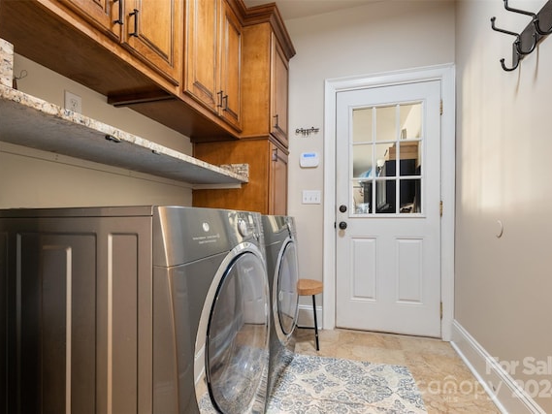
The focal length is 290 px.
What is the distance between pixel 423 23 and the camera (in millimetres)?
2289

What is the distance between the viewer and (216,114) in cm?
172

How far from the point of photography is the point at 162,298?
657 millimetres

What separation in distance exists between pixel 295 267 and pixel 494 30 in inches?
65.5

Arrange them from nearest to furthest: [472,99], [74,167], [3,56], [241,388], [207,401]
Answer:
[3,56] → [207,401] → [241,388] → [74,167] → [472,99]

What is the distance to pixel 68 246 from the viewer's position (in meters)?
0.73

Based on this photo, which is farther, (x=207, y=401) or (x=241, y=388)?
(x=241, y=388)

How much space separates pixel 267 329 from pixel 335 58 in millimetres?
2240

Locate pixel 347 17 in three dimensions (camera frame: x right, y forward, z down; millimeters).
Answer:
(603, 2440, -1590)

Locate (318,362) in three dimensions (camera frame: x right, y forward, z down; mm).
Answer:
(274, 1863, 996)

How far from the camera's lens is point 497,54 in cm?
154

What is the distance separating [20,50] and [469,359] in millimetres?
2705

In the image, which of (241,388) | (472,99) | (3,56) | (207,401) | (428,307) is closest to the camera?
(3,56)

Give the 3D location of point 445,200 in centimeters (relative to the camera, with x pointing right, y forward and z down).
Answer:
(130, 222, -5)

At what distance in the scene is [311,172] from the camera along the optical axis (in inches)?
98.4

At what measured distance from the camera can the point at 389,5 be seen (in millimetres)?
2337

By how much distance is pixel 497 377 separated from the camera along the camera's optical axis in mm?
1451

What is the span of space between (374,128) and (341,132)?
0.88ft

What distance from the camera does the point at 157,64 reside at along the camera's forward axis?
4.01 ft

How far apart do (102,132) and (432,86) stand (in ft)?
7.72

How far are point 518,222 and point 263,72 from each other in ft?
5.66

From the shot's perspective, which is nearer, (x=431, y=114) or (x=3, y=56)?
(x=3, y=56)

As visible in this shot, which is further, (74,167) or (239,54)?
(239,54)
